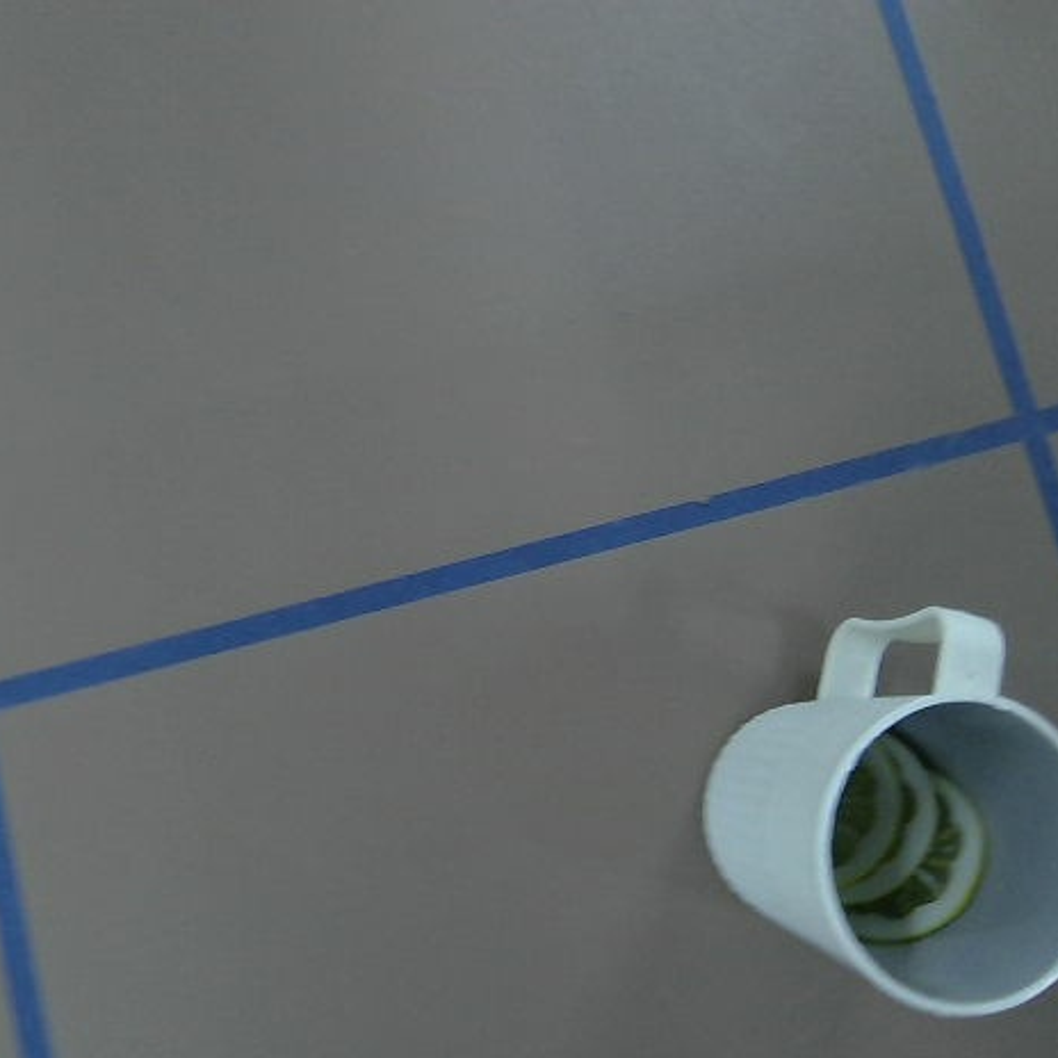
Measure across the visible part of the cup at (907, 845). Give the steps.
Actual size: about 9.2 cm
Edges: (814, 943), (1035, 712)
Apparent size = sqrt((1035 - 814)^2 + (943 - 712)^2) = 320 px
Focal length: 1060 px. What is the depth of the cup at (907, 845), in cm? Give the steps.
Depth = focal length * actual size / apparent size = 1060 * 9.2 / 320 = 30.5 cm
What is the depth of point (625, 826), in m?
0.377
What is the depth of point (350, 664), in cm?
37.6
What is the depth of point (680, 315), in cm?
40.3
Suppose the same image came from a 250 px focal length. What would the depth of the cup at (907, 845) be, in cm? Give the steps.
Depth = focal length * actual size / apparent size = 250 * 9.2 / 320 = 7.2 cm
